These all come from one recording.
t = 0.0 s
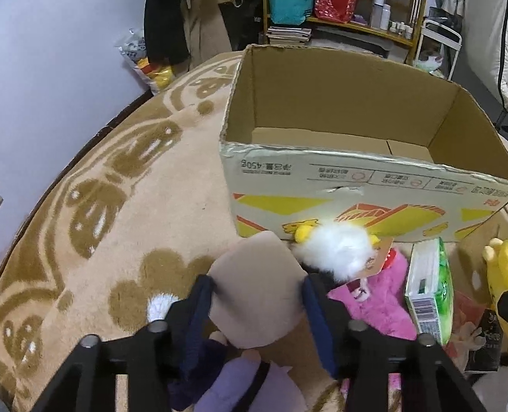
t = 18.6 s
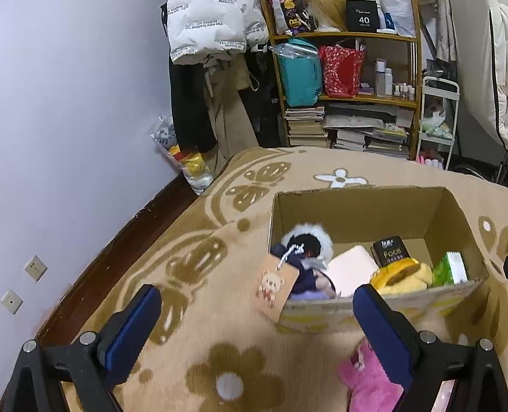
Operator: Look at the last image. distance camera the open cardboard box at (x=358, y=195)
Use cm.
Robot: 28.3
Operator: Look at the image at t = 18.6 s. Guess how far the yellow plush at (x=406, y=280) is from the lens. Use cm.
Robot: 21.9
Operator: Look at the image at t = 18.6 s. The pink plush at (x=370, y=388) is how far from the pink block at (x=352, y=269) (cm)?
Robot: 14.2
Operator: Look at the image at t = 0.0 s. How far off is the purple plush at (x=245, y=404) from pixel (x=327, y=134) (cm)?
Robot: 27.5
